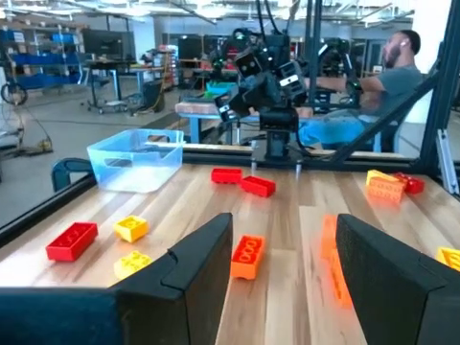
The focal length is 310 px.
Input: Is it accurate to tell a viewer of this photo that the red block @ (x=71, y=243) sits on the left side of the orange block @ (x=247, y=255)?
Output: yes
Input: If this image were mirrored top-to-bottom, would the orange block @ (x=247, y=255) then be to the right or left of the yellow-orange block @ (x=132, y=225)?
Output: right
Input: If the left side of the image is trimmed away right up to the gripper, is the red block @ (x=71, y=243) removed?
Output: yes
